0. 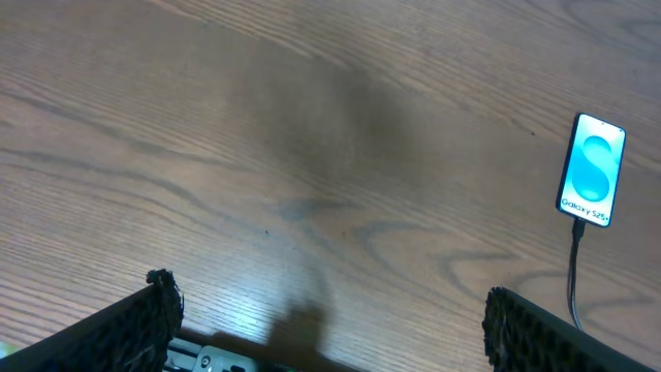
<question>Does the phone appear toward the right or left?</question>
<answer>Right</answer>
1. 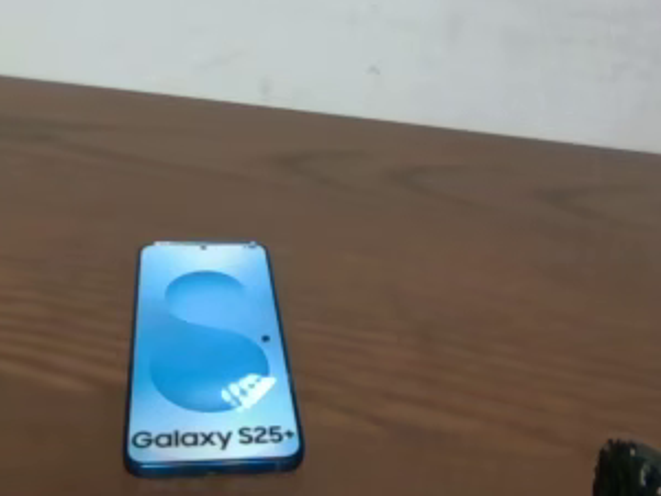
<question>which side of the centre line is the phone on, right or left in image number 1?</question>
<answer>Left</answer>
